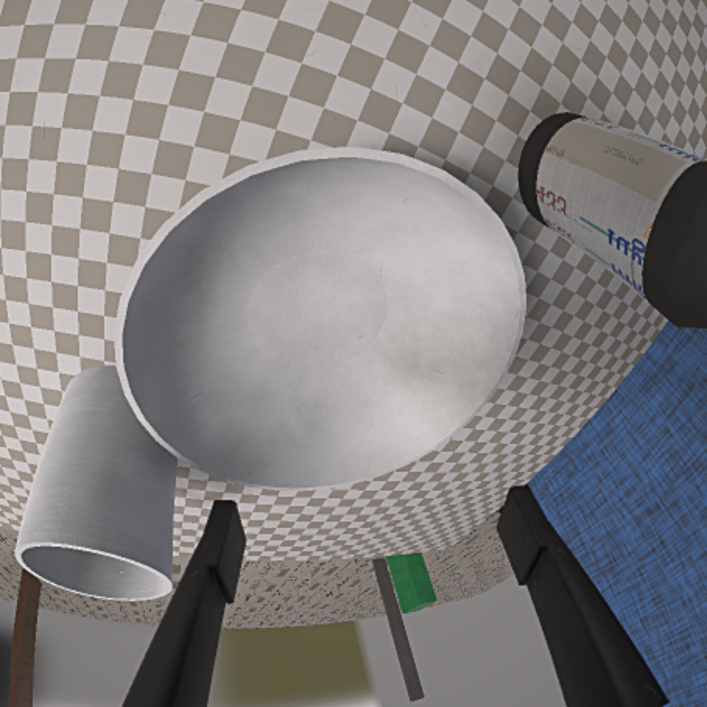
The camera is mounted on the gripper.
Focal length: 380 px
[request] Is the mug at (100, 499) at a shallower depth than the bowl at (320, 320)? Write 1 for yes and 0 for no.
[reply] 1
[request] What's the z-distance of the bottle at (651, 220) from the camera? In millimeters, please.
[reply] 93 millimetres
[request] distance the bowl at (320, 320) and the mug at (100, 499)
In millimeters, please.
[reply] 126 millimetres
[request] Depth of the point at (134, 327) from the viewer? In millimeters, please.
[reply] 121 millimetres
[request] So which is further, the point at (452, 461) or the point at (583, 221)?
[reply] The point at (452, 461)
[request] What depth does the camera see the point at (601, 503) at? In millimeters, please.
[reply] 458 millimetres
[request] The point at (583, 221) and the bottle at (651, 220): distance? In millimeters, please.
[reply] 36 millimetres
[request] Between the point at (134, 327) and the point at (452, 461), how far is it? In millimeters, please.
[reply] 266 millimetres
